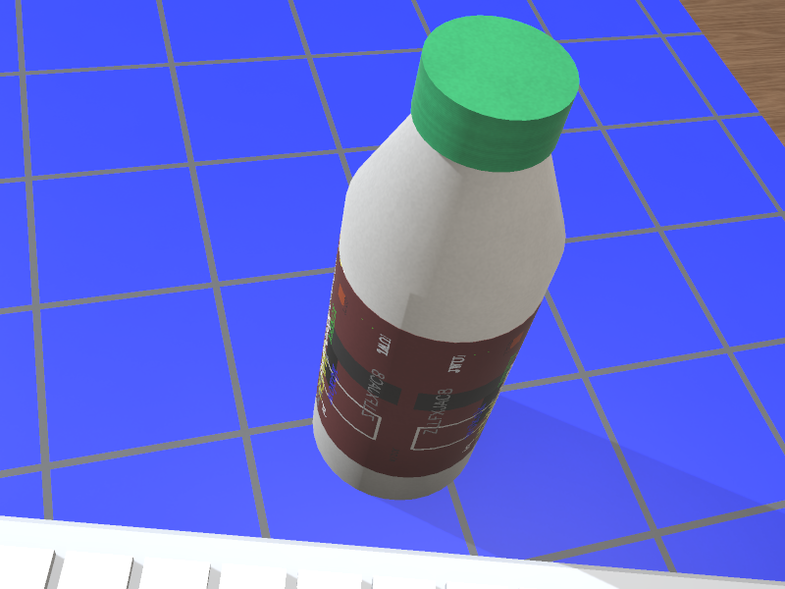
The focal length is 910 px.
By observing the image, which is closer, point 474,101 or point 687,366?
point 474,101

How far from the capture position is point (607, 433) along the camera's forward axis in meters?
0.286

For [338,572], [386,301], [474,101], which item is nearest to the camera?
[474,101]

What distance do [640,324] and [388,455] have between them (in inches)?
4.67

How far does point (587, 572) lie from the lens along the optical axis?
0.795ft

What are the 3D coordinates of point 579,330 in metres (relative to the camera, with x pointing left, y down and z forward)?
(-0.064, 0.012, 0.309)

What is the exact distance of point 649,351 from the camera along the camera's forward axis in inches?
12.13

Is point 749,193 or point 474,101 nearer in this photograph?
point 474,101

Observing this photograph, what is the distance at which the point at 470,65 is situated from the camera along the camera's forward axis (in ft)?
0.551

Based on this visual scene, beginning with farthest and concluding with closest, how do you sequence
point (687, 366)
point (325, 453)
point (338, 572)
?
point (687, 366) → point (325, 453) → point (338, 572)

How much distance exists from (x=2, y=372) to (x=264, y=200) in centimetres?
10.6

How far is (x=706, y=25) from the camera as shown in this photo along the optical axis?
153.8 centimetres

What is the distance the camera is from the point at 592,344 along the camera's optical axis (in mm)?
307

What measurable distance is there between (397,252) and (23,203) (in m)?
0.177

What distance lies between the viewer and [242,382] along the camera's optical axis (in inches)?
10.96

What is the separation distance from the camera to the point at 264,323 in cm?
29.3

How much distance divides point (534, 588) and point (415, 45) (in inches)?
9.48

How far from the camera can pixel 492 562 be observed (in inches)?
9.45

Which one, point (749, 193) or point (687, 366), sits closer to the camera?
point (687, 366)

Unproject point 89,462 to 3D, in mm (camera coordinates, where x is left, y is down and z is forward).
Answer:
(85, 47, 256)

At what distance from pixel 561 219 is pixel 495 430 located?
102 millimetres

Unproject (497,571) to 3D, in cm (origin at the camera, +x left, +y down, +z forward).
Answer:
(-2.8, 7.3, 23.9)
